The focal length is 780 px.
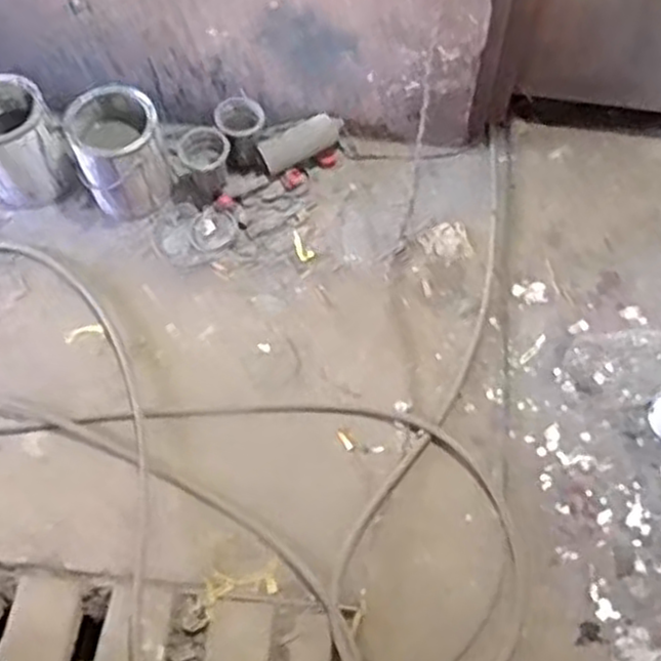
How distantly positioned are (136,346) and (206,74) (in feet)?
1.89

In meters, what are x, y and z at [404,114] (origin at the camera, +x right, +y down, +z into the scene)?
(0.157, -0.454, 1.662)

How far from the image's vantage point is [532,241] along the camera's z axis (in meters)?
1.65

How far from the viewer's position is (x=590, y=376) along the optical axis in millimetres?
1473

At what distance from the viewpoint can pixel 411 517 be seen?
4.467 ft

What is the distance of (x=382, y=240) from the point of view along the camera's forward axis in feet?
5.40

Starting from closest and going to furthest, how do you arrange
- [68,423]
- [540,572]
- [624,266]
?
1. [540,572]
2. [68,423]
3. [624,266]

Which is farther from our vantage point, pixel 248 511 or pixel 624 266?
pixel 624 266

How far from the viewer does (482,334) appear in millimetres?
1534

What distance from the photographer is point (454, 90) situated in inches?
61.76

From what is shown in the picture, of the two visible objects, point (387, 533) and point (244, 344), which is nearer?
point (387, 533)

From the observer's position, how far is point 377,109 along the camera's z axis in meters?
1.66

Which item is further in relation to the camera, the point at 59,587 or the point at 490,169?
the point at 490,169

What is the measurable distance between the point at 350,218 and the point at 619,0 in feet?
2.18

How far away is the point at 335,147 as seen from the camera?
5.645 ft

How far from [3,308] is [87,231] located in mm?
236

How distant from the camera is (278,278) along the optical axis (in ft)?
5.24

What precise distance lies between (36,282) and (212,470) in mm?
556

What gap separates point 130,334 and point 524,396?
2.556ft

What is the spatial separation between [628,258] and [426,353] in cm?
49.3

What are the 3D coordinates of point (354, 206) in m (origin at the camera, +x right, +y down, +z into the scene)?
(0.052, -0.263, 1.679)

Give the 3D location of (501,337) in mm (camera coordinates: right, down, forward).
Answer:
(342, 16, 1537)

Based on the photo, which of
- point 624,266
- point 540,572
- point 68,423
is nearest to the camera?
point 540,572
